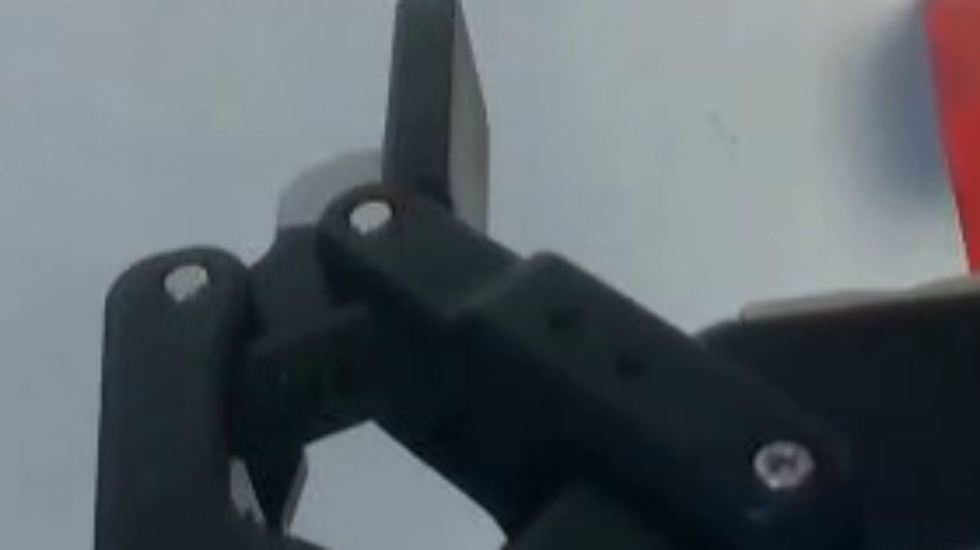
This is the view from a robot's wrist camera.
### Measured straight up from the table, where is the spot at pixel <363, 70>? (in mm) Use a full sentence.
Relative to the table, the height of the spot at pixel <363, 70> is 0 mm.

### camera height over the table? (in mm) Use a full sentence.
The lens's height over the table is 422 mm.

